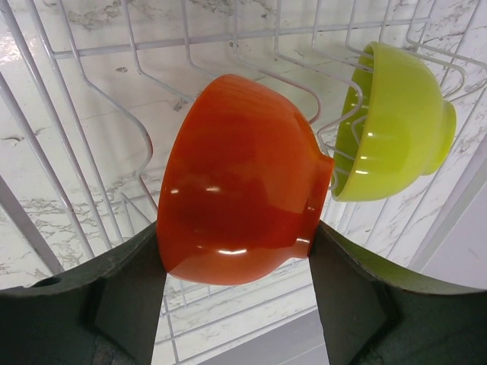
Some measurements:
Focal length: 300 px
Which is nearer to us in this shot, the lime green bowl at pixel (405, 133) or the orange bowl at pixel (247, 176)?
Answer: orange bowl
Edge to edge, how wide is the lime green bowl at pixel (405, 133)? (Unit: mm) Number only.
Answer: 83
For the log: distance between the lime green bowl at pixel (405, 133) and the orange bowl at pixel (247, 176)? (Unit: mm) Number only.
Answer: 114
